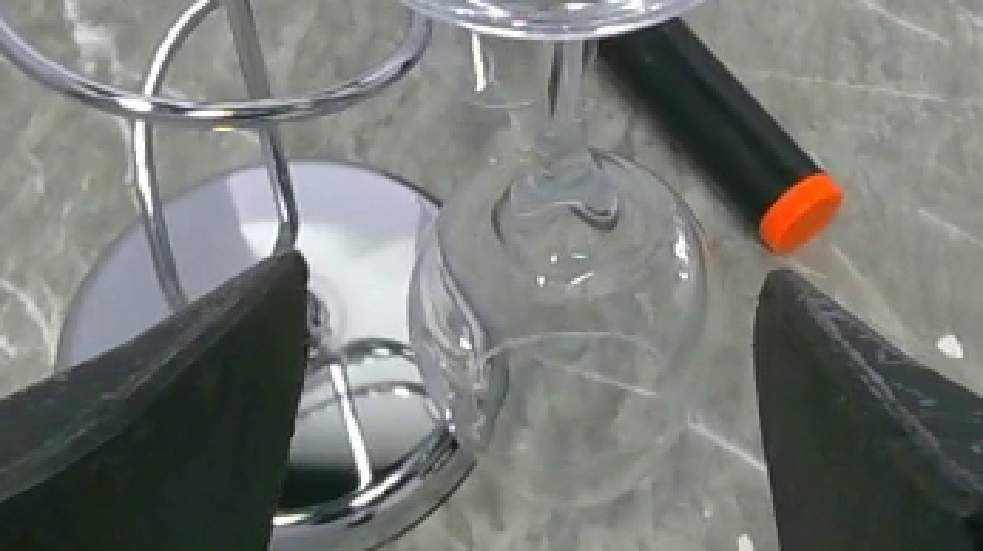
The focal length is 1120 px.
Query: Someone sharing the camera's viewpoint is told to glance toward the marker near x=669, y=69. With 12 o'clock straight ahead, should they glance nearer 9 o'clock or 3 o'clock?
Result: 3 o'clock.
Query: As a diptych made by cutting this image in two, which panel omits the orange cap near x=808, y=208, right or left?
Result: Left.
